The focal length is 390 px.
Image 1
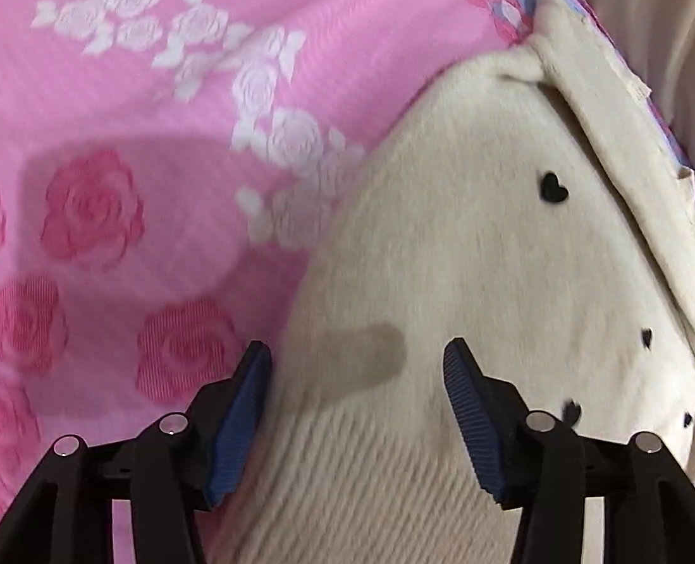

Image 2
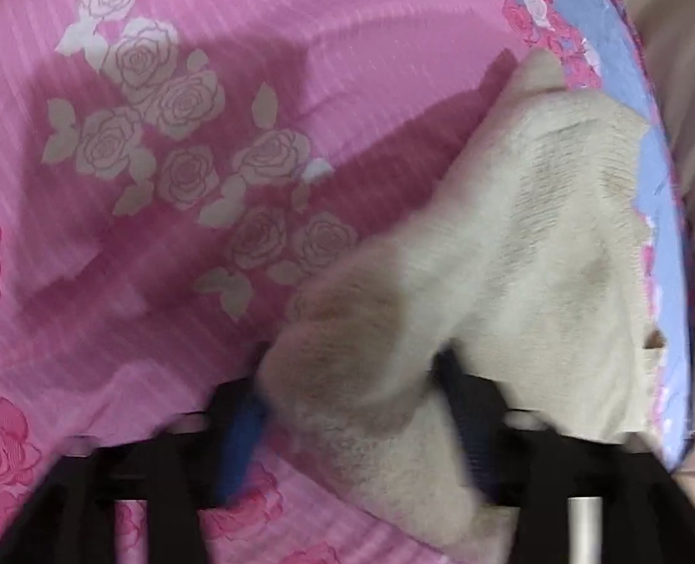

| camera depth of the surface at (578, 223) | 0.169 metres |
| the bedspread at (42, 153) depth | 0.084 metres |
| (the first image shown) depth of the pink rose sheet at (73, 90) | 0.107 metres |
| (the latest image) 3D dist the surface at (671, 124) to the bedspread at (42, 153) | 0.668 metres |
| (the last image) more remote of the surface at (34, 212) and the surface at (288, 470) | the surface at (288, 470) |
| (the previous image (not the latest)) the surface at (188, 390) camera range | 0.114 metres |
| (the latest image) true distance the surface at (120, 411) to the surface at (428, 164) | 0.143 metres |
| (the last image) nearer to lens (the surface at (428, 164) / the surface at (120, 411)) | the surface at (120, 411) |
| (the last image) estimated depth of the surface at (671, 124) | 0.387 metres |
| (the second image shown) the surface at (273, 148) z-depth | 0.118 metres |
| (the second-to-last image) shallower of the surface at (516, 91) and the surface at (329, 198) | the surface at (329, 198) |
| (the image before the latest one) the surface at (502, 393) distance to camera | 0.090 metres |
